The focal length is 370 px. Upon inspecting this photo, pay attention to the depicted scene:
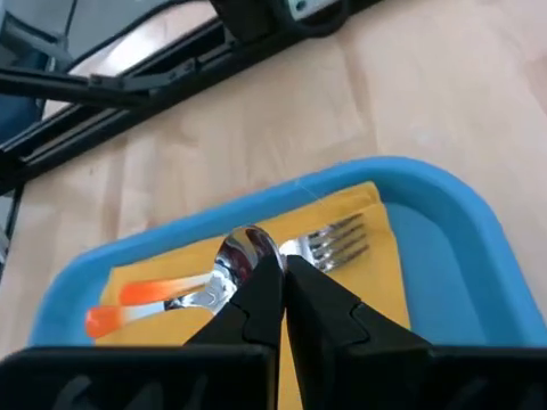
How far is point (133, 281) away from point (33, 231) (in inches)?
7.97

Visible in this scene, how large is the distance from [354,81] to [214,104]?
133 mm

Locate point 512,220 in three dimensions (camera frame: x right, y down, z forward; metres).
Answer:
(0.123, 0.008, 0.201)

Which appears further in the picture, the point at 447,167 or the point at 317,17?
the point at 317,17

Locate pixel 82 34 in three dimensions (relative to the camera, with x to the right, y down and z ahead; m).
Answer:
(-1.345, -1.199, 2.483)

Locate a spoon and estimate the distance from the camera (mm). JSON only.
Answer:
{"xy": [176, 294], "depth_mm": 264}

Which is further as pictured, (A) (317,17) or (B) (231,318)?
(A) (317,17)

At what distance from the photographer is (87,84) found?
1.138ft

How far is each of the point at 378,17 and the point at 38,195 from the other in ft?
1.365

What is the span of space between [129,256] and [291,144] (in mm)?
160

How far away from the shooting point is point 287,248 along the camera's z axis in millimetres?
239

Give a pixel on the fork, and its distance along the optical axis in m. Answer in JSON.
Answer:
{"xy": [335, 243], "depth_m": 0.214}

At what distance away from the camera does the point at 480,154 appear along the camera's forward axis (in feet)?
0.728

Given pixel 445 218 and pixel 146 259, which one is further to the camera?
pixel 146 259

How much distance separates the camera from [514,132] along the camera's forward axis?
21.9 centimetres

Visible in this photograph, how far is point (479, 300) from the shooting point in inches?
7.39

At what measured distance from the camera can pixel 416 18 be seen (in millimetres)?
281

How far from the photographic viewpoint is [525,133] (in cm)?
21.6

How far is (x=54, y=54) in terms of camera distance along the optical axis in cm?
160.2
